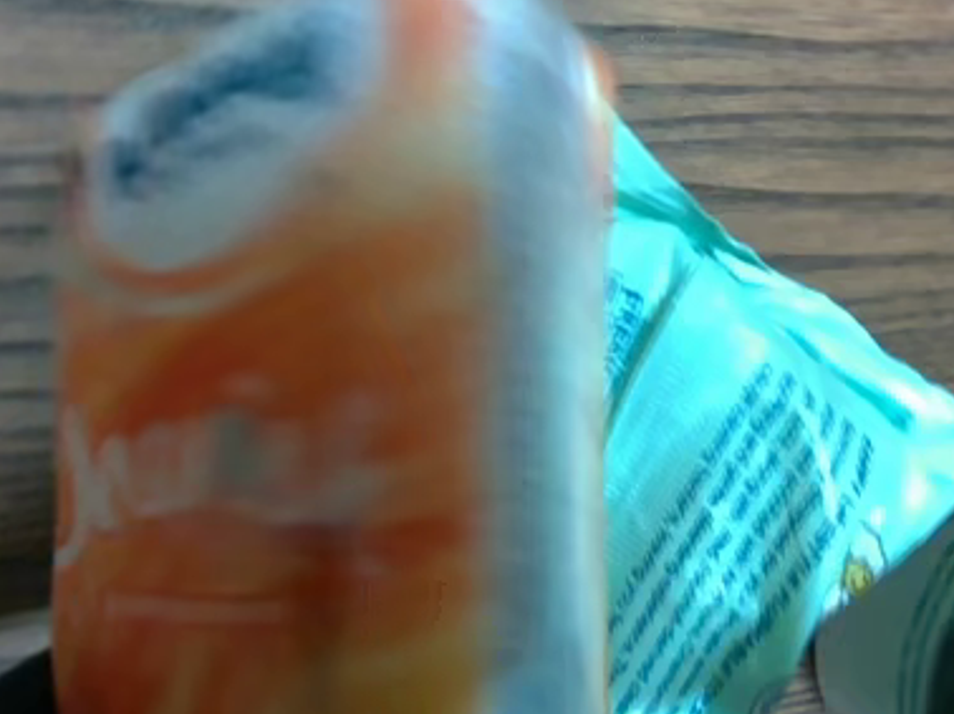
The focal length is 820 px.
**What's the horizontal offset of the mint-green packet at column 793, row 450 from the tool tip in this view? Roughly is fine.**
3 cm right

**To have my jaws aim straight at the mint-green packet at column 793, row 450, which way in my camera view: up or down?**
up

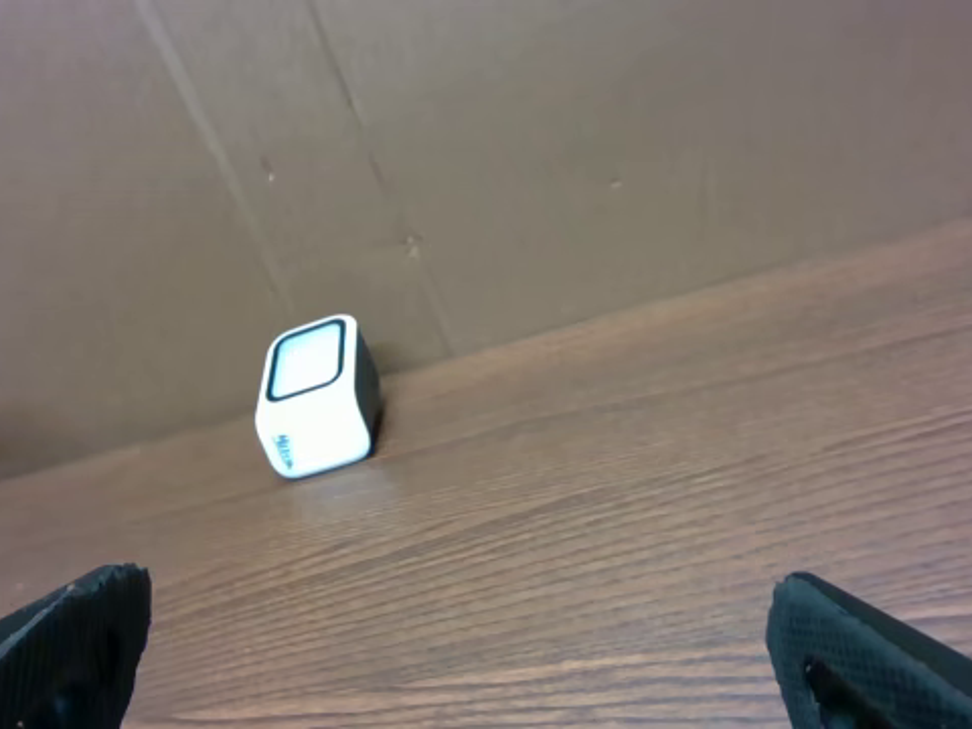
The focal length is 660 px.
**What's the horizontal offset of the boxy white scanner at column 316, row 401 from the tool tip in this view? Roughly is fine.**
11 cm left

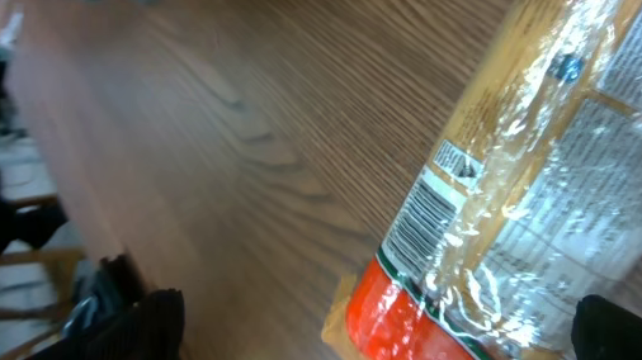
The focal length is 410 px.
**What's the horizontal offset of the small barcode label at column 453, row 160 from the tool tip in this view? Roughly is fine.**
3 cm right

